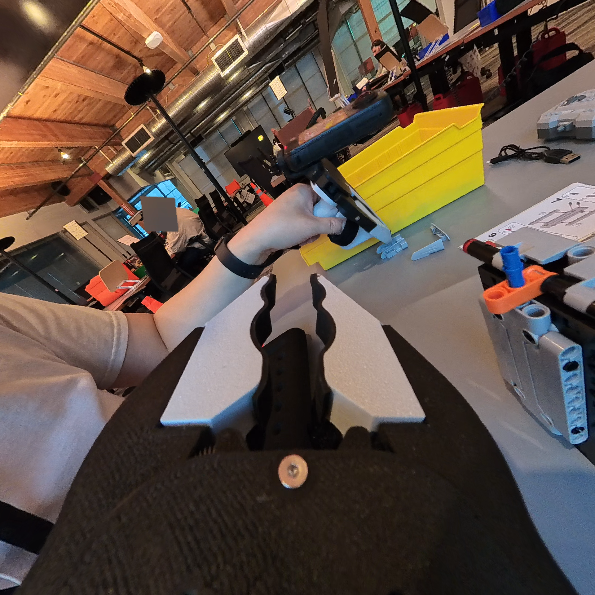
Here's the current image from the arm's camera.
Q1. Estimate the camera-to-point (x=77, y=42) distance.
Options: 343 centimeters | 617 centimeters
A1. 343 centimeters

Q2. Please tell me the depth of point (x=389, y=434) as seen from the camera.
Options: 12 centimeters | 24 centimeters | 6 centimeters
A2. 6 centimeters

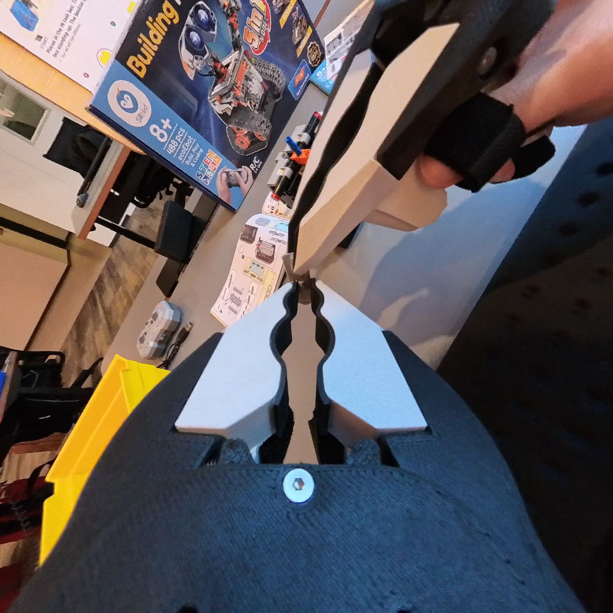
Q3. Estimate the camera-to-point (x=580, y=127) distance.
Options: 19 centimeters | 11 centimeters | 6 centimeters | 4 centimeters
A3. 19 centimeters

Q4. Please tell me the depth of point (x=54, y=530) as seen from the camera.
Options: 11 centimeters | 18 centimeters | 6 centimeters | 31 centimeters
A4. 31 centimeters

